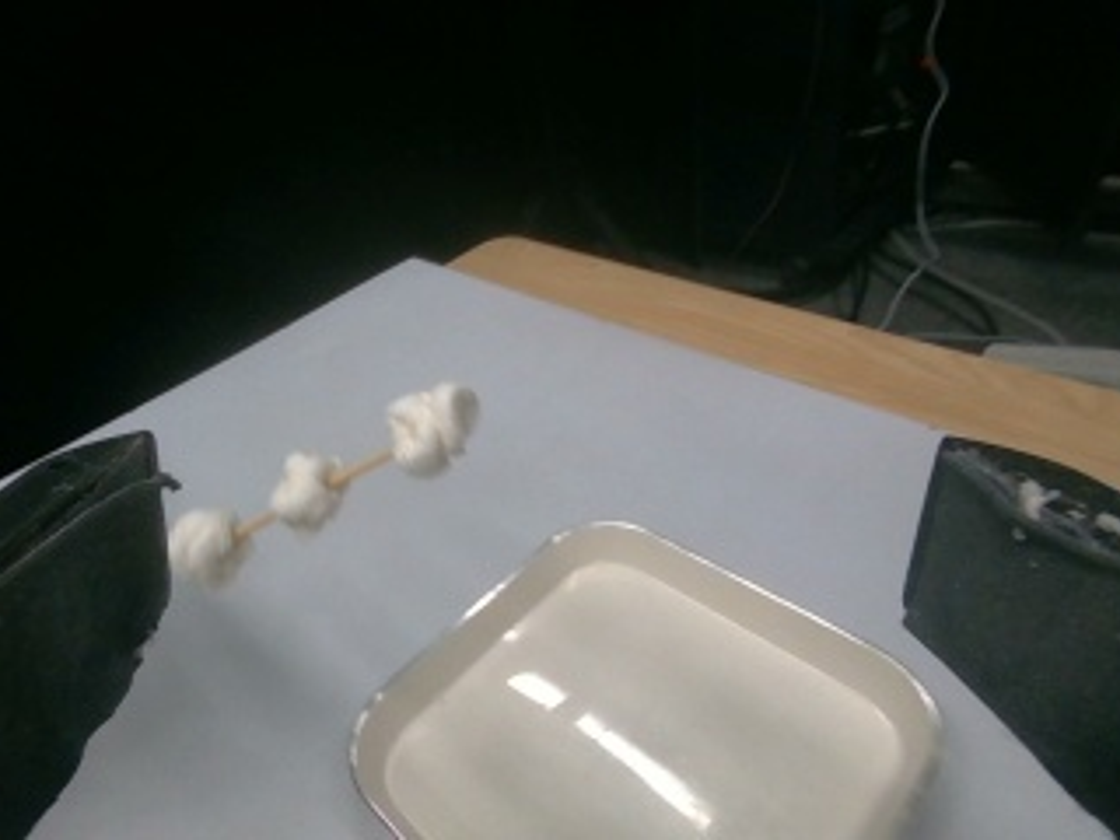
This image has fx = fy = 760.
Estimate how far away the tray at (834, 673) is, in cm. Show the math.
Physical span ≈ 17.4 cm
Edge pixels: (390, 680), (915, 680)
Apparent span = 915 - 390 = 525 px
Distance from the camera = focal length * physical span / apparent span = 760 * 17.4 / 525 = 25.2 cm
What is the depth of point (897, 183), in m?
1.57
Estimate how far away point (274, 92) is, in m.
0.94
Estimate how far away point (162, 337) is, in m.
0.89
